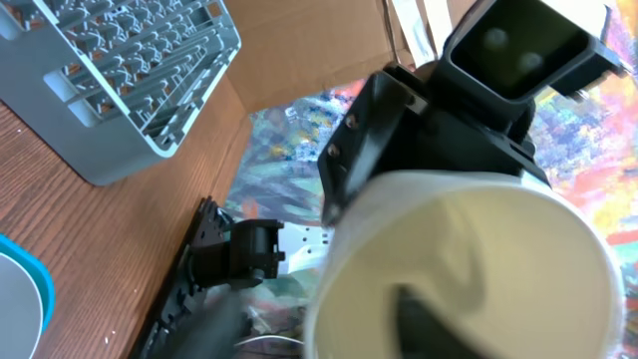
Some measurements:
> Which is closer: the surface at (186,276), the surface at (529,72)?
The surface at (529,72).
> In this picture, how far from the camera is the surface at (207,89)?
53.6 centimetres.
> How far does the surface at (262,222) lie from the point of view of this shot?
45.1 centimetres.
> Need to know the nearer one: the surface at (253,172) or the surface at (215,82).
The surface at (215,82).
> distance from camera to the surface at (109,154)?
36.7 centimetres.
